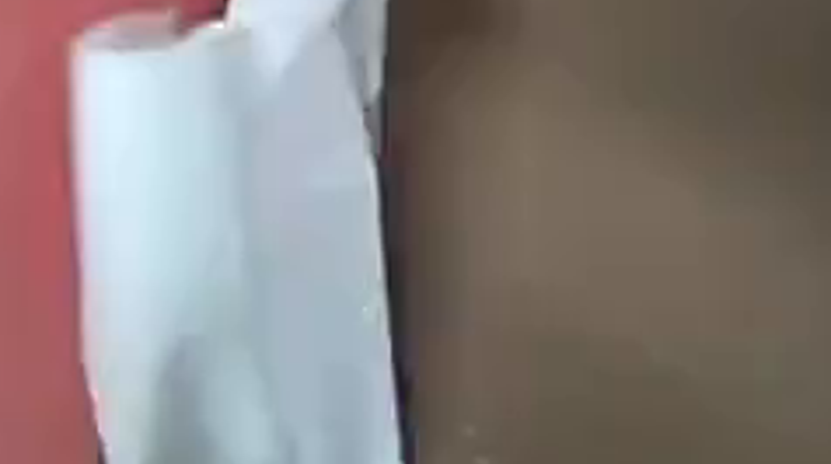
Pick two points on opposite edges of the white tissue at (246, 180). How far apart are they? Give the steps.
Real span ≈ 3.6 cm
Edge pixels: (74, 183), (375, 179)
Apparent span = sqrt((375 - 74)^2 + (183 - 179)^2) = 301 px
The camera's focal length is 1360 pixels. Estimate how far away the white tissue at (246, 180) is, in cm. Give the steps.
Distance from the camera = focal length * real span / apparent span = 1360 * 3.6 / 301 = 16.3 cm
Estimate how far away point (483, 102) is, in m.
0.169
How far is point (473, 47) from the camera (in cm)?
16.8
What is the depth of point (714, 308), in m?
0.152
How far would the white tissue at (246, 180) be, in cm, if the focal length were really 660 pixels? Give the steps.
Distance from the camera = focal length * real span / apparent span = 660 * 3.6 / 301 = 7.9 cm
